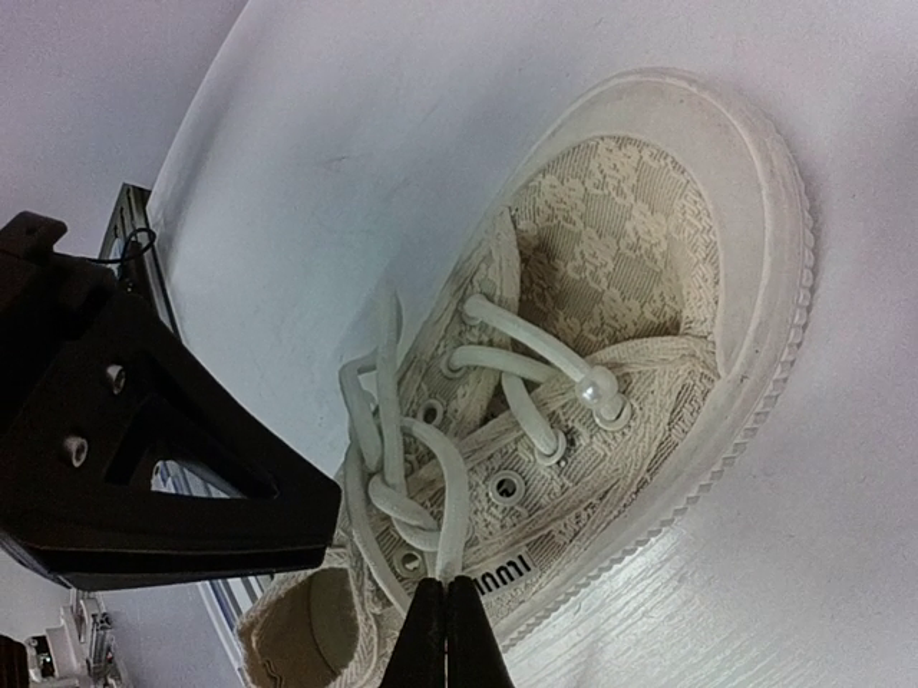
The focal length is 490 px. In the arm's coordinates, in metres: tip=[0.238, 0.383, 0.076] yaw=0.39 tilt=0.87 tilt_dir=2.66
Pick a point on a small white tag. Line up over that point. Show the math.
Small white tag: at (495, 576)
Going straight down, the gripper lands at: (512, 567)
Gap right in the picture ≈ -0.004 m
Gap up in the picture ≈ -0.003 m
Picture right, in the arm's axes = (cos(yaw), sin(yaw)) = (cos(0.39), sin(0.39)) = (0.925, 0.380)
Picture up, in the arm's axes = (-sin(yaw), cos(yaw)) = (-0.380, 0.925)
Move = gap right * picture right + gap up * picture up = -0.004 * (0.925, 0.380) + (-0.003) * (-0.380, 0.925) = (-0.003, -0.004) m
New position = tip + move = (0.238, 0.383) + (-0.003, -0.004) = (0.235, 0.379) m
Distance to move = sqrt((-0.003)^2 + (-0.004)^2) = 0.005 m
Lined up to begin with (within 0.02 m)? 0.005 < 0.02, so yes
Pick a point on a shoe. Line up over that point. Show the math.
Shoe: at (600, 357)
Going straight down, the gripper lands at: (512, 567)
Gap right in the picture ≈ 0.022 m
Gap up in the picture ≈ 0.050 m
Picture right, in the arm's axes = (cos(yaw), sin(yaw)) = (cos(0.39), sin(0.39)) = (0.925, 0.380)
Picture up, in the arm's axes = (-sin(yaw), cos(yaw)) = (-0.380, 0.925)
Move = gap right * picture right + gap up * picture up = 0.022 * (0.925, 0.380) + 0.050 * (-0.380, 0.925) = (0.001, 0.055) m
New position = tip + move = (0.238, 0.383) + (0.001, 0.055) = (0.239, 0.438) m
Distance to move = sqrt(0.001^2 + 0.055^2) = 0.055 m
Lined up to begin with (within 0.02 m)? 0.055 >= 0.02, so no
